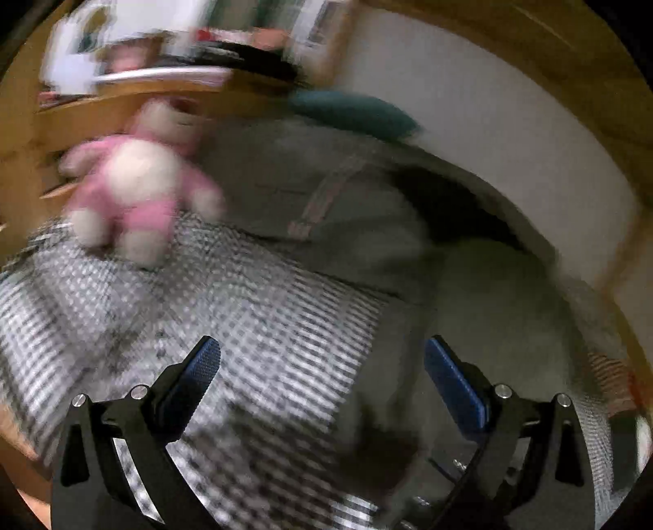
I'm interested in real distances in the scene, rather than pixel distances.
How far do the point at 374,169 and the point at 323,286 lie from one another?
29.2 centimetres

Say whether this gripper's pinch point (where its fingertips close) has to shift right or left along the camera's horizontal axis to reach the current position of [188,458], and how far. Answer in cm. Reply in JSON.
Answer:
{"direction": "left", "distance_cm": 11.6}

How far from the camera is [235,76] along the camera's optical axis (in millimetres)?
533

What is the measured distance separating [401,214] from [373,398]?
0.316 meters

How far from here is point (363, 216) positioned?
0.419 m

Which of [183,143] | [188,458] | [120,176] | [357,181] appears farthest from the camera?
[357,181]

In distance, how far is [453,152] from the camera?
864 millimetres

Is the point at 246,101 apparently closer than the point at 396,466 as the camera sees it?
No

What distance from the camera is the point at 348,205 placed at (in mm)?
423

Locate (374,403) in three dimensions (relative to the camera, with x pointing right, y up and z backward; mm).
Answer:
(57, -148, -251)

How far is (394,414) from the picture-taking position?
0.791 feet

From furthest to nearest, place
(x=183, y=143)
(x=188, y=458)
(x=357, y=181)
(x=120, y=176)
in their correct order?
(x=357, y=181), (x=183, y=143), (x=120, y=176), (x=188, y=458)

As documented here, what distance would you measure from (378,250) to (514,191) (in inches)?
35.38

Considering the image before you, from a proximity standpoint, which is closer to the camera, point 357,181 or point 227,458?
point 227,458

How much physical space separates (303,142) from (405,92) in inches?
26.29

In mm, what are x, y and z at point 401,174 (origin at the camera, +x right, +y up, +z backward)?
(172, 213, -510)

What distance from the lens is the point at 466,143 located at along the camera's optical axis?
32.26 inches

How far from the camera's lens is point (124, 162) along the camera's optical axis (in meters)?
0.258

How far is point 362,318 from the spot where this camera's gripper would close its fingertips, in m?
0.238

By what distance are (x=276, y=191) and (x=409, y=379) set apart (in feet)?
1.177

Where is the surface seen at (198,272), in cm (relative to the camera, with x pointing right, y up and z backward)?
(-17.7, -0.3, -32.6)

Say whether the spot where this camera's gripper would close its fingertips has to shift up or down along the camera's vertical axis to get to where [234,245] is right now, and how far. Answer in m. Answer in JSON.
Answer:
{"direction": "up", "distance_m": 0.076}

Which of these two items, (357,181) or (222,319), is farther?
(357,181)

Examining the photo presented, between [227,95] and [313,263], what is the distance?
0.526m

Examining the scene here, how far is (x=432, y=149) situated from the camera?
897 millimetres

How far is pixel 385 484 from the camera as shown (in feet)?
0.581

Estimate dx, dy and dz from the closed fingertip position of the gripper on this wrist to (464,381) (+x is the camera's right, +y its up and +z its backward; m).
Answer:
(0.053, -0.006, 0.054)
